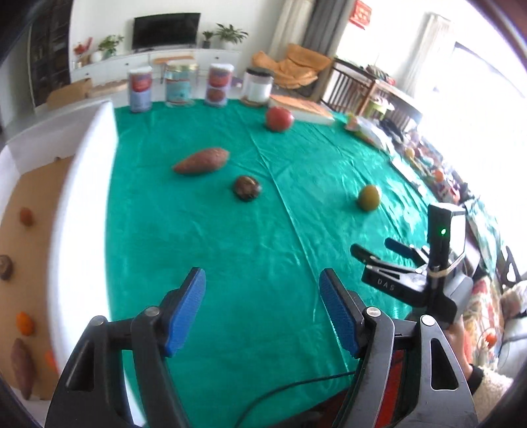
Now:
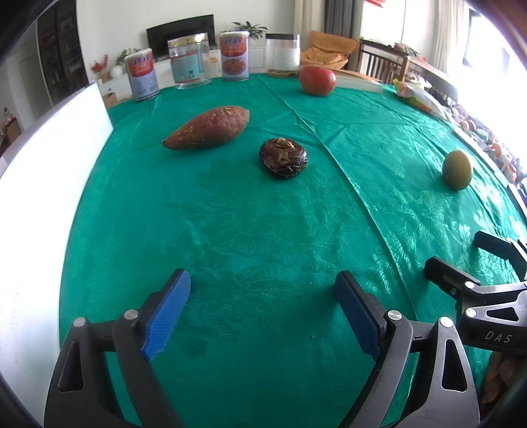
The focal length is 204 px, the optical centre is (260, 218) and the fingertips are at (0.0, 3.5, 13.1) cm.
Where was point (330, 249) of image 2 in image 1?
[268, 241]
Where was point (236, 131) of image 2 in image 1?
[220, 166]
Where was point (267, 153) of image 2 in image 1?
[238, 186]
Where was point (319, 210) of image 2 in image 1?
[265, 220]
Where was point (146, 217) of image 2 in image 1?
[167, 219]
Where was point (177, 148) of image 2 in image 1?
[181, 173]
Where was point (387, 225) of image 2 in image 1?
[303, 231]
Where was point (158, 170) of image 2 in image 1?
[168, 186]
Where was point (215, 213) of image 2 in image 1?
[209, 218]
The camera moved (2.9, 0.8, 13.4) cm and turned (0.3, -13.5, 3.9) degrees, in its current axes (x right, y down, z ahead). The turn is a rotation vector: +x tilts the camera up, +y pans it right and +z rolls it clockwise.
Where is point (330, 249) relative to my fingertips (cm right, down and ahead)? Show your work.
Match in image 1: (268, 241)
Lens distortion: too large to triangulate
Estimated depth: about 13.0 cm
Right of the camera: about 4.6 cm
Down from the camera: about 2.1 cm
Offset = (right, down, depth) - fingertips = (4.6, 2.1, 13.0) - (0.0, 3.5, 13.1) = (4.6, -1.4, -0.1) cm
Is that point where the fingertips would close? maybe
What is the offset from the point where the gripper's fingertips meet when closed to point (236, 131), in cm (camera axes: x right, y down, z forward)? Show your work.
Match in image 1: (220, 166)
Lens distortion: too large to triangulate
Estimated depth: about 19.3 cm
Right of the camera: about -2.5 cm
Down from the camera: about -8.8 cm
Offset = (right, down, depth) - fingertips = (-2.5, -8.8, 19.3) - (0.0, 3.5, 13.1) = (-2.5, -12.3, 6.2) cm
Is that point where the fingertips would close? no
